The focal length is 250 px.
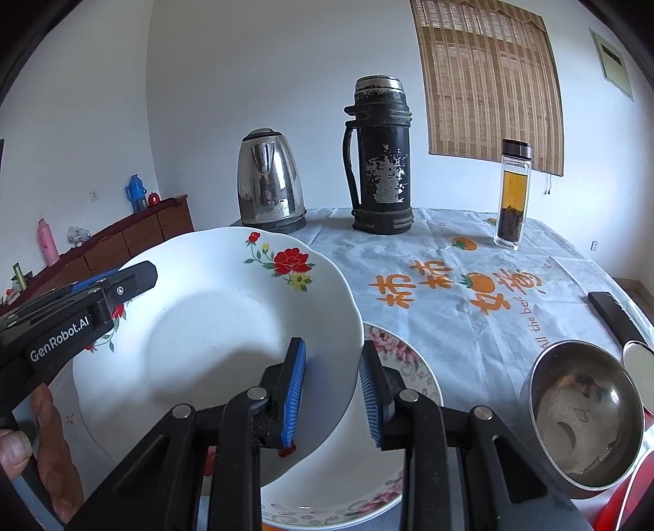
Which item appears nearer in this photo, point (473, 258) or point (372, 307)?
point (372, 307)

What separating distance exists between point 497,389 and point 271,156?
543 mm

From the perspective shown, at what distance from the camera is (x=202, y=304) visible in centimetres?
15.6

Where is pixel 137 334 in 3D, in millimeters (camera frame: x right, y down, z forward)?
(-127, 35, 128)

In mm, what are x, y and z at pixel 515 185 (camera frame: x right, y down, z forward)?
(353, -182, 355)

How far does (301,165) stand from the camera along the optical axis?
170.1cm

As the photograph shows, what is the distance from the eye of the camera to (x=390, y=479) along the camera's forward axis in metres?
0.112

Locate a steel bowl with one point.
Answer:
[580,413]

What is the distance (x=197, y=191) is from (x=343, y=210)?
1943mm

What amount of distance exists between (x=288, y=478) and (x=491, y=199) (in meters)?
1.971

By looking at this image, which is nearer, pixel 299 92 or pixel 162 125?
pixel 299 92

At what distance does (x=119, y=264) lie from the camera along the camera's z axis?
1400 mm

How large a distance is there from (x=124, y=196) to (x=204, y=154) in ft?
3.021

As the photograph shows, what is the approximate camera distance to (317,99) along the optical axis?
141.6 cm

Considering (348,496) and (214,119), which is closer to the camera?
(348,496)

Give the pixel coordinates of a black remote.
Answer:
[613,311]

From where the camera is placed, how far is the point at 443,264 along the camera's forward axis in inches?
14.46

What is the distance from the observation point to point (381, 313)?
0.281 metres

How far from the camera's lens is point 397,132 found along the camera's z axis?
1.314 ft
